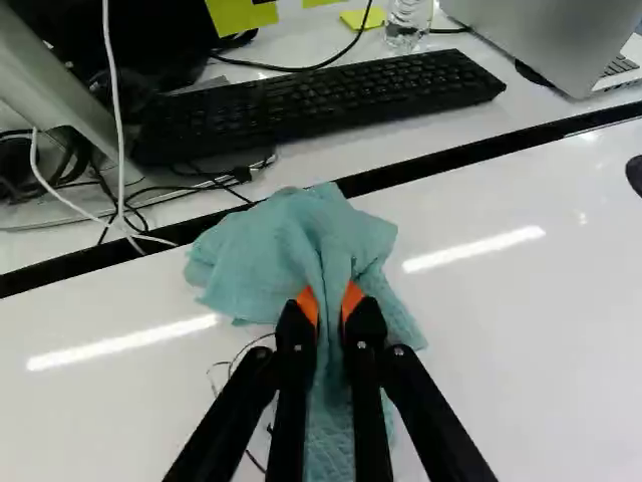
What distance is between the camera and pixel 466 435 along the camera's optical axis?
0.086m

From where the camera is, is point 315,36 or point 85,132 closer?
point 85,132

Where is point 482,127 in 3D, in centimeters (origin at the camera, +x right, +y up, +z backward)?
(18.5, 15.0, -28.9)

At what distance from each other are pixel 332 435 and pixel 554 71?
47.2cm

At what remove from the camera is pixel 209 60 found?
1.315 feet

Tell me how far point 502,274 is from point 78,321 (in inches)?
15.38

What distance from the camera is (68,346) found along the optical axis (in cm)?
20.7

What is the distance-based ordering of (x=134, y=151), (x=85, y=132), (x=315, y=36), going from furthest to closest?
1. (x=315, y=36)
2. (x=134, y=151)
3. (x=85, y=132)

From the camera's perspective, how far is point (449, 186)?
259 mm

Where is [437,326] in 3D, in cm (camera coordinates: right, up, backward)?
(8.8, -6.2, -19.5)

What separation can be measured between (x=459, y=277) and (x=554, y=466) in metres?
0.138

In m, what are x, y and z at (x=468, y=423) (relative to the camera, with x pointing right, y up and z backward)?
(0.097, -0.121, -0.164)

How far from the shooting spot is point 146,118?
28.5 cm

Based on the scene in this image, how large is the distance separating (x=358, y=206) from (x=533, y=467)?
0.789 feet

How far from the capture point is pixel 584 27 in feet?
0.814

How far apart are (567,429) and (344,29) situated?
1.944 feet

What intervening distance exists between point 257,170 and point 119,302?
19.0 centimetres

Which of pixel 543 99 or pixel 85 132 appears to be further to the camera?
pixel 543 99

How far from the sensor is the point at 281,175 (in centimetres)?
27.6

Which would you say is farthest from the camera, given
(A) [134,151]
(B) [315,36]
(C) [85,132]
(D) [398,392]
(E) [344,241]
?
(B) [315,36]

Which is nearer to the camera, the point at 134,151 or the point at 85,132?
the point at 85,132

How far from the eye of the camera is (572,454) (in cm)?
15.1

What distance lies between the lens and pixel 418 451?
0.100 m
